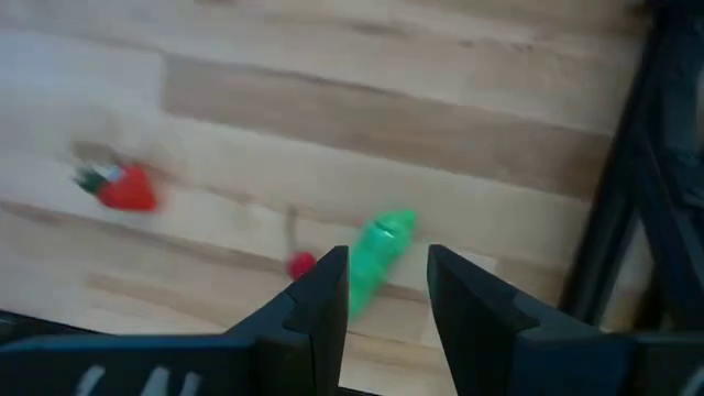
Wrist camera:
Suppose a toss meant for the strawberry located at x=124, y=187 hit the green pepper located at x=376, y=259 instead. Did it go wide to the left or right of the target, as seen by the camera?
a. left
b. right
b.
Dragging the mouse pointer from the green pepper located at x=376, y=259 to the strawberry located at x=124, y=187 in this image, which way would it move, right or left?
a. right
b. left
b.
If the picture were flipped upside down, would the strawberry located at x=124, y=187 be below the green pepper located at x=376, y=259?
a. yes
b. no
a.
